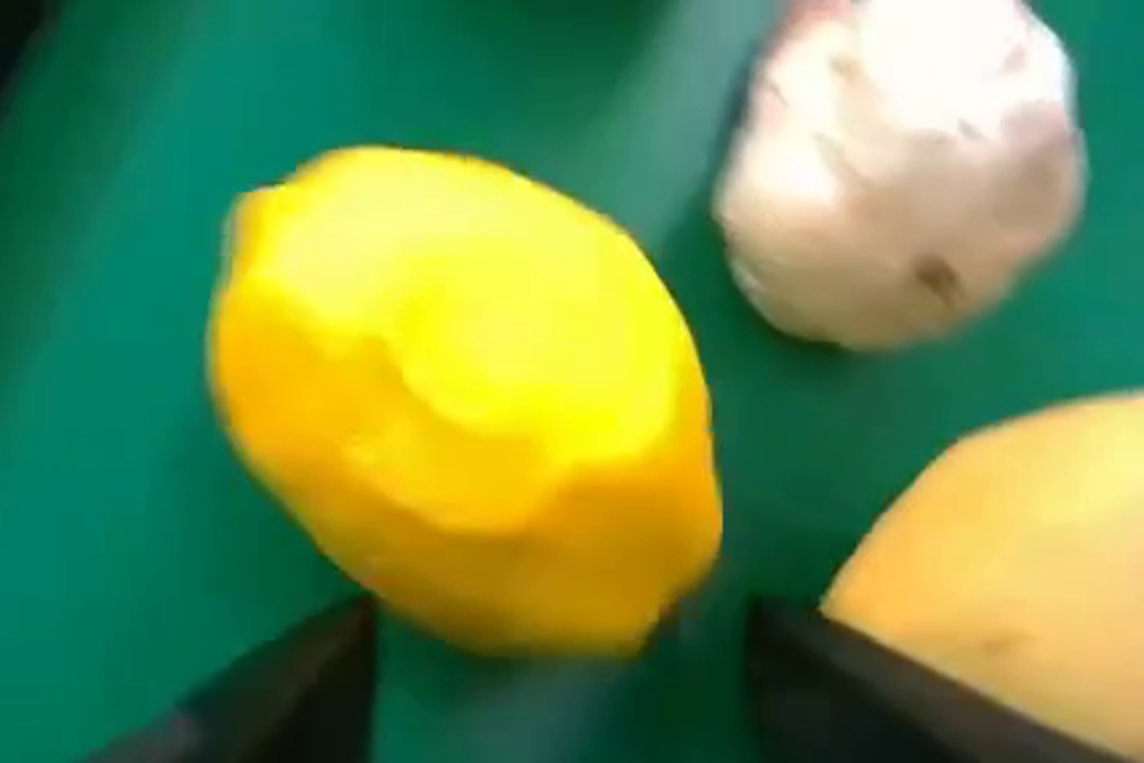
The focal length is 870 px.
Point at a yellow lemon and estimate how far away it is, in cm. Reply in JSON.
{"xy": [462, 388], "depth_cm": 7.5}
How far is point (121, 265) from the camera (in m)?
0.12
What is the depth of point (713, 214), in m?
0.14
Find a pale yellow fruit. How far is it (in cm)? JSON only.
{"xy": [1094, 564], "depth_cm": 7.5}
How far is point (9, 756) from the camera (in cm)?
10.6
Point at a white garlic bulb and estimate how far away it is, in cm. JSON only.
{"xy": [905, 169], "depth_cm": 10.1}
